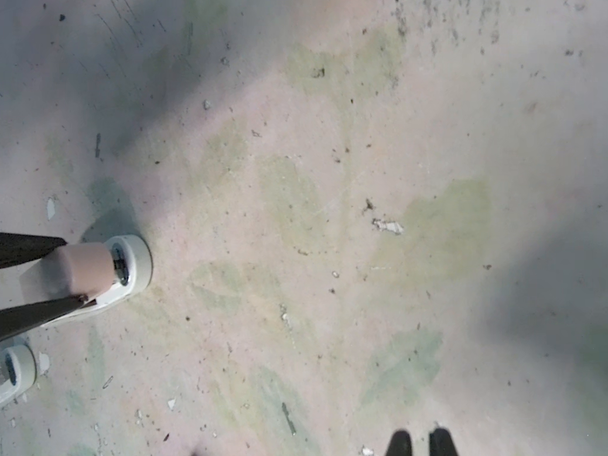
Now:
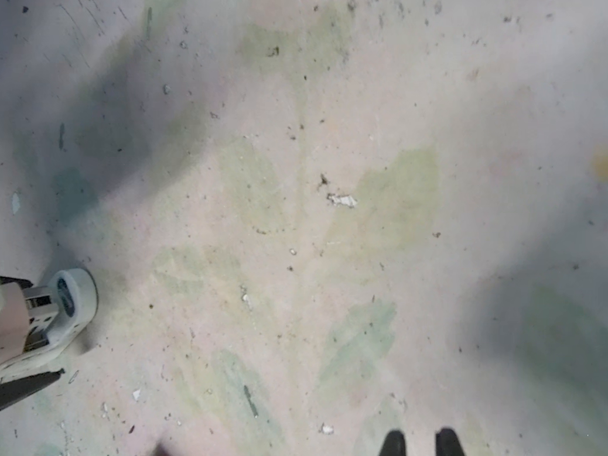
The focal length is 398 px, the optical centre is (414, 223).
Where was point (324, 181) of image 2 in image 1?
[369, 206]
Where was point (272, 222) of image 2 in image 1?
[314, 244]
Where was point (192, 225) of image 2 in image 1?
[231, 241]
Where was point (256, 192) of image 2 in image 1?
[297, 213]
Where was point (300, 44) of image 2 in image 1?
[346, 67]
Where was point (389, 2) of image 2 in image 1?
[443, 29]
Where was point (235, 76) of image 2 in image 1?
[278, 96]
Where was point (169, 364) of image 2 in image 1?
[205, 377]
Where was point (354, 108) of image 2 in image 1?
[402, 134]
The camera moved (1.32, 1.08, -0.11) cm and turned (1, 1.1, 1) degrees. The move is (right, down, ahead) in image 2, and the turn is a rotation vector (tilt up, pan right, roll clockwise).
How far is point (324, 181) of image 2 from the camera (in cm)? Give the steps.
In image 1: (369, 206)
Lens distortion: small
With the camera's turn undone = (369, 206) rotated by (-1, -1.1, -1) degrees = (361, 214)
Shift in x = 361 − 324 = 37 px
Pixels from centre = 361 − 414 = -53 px
Depth = (focal length × move right − pixels from centre × move ahead) / shift = (398 × 1.32 − (-53) × (-0.11)) / 37 = (525.36 − 5.83) / 37 = 519.53 / 37 = 14.0 cm
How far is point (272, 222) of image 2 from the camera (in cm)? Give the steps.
In image 1: (314, 244)
Lens distortion: small
With the camera's turn undone = (314, 244) rotated by (-1, -1.1, -1) degrees = (306, 253)
Shift in x = 306 − 272 = 34 px
Pixels from centre = 306 − 414 = -108 px
Depth = (focal length × move right − pixels from centre × move ahead) / shift = (398 × 1.32 − (-108) × (-0.11)) / 34 = (525.36 − 11.88) / 34 = 513.48 / 34 = 15.1 cm
